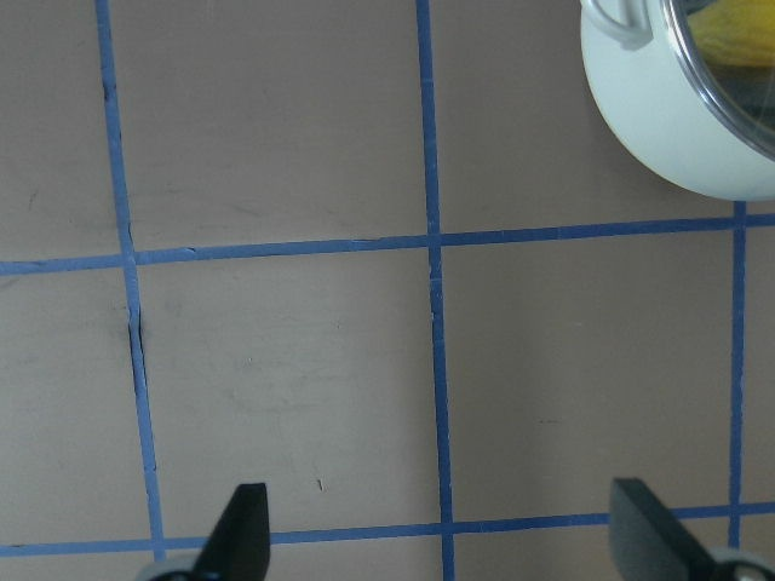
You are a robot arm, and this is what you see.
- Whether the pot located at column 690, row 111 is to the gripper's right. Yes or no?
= Yes
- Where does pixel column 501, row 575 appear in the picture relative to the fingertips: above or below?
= Below
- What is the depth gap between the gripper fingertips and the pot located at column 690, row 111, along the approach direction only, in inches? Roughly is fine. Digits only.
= 6
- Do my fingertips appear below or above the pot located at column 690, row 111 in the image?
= Below
